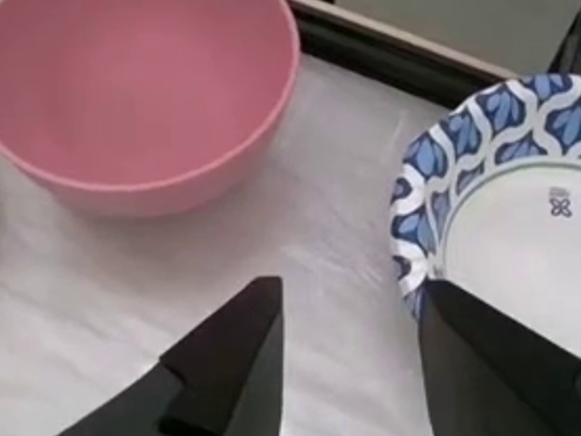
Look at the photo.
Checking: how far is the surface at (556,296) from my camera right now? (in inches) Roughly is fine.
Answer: It's about 12 inches away.
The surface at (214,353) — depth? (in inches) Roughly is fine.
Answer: Close to 3 inches.
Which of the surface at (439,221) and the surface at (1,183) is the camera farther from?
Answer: It would be the surface at (1,183).
